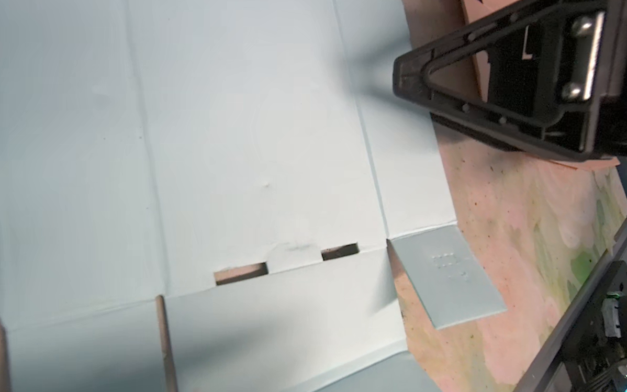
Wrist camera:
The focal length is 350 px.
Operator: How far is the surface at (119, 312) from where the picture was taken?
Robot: 10.5 cm
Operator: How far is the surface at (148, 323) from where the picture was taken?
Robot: 10.9 cm
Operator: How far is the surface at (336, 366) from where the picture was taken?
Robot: 14.5 cm
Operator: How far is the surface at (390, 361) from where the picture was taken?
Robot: 15.9 cm
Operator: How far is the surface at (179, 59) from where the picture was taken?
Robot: 13.8 cm
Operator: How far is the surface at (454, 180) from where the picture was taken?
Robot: 23.8 cm
